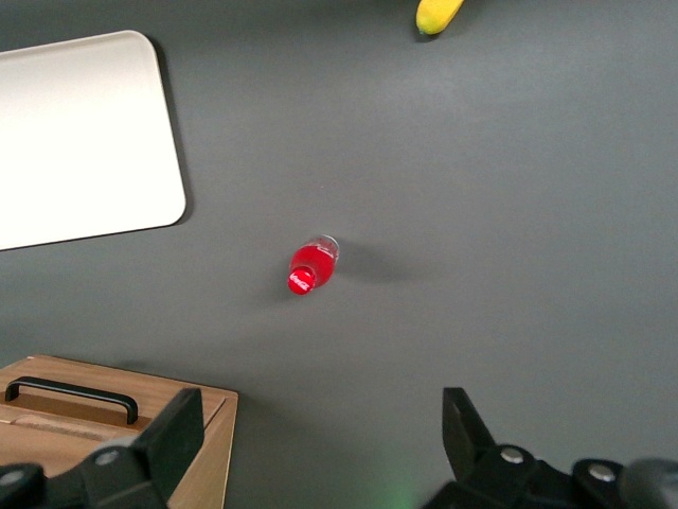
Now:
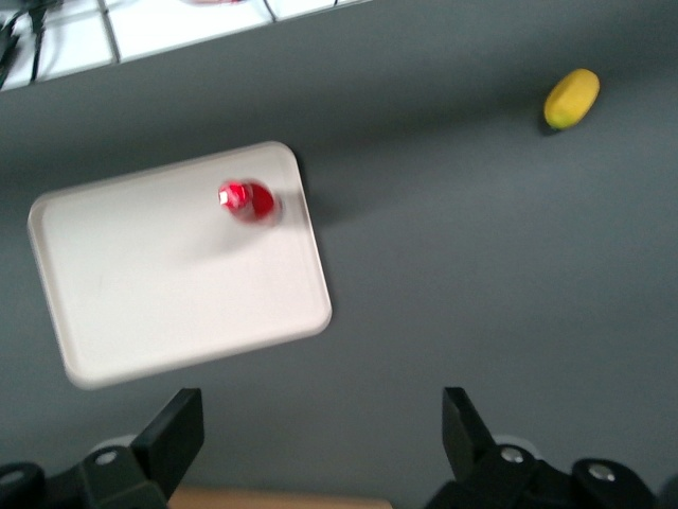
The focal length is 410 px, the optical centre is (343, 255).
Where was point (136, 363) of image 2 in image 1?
[8, 244]
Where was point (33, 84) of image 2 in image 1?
out of view
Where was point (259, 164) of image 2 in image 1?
[118, 54]
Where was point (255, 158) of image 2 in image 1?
[116, 48]
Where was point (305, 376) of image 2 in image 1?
[163, 271]
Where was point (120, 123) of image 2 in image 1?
out of view
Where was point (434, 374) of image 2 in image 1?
[286, 281]
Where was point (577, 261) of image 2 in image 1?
[442, 181]
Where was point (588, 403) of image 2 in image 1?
[438, 325]
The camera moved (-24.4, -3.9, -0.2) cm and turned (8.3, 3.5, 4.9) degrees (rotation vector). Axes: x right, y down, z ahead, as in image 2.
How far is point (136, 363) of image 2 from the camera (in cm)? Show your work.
Same point in image 1: (8, 244)
Lens distortion: small
Corrected for the turn = (8, 244) rotated by (-8.3, -3.5, -4.9) degrees = (-38, 336)
Disparity in x = -38 - 136 = -174 px
Pixels from centre = -38 - 343 = -381 px
Depth = (focal length * move right - pixels from centre * move ahead) / disparity = (410 * (-24.4) - (-381) * (-0.2)) / (-174) = (-10004 - 76.2) / (-174) = -10080.2 / (-174) = 57.9 cm
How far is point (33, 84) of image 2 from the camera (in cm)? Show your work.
Same point in image 1: out of view, so can't triangulate
Depth by eye ≈ 56.0 cm
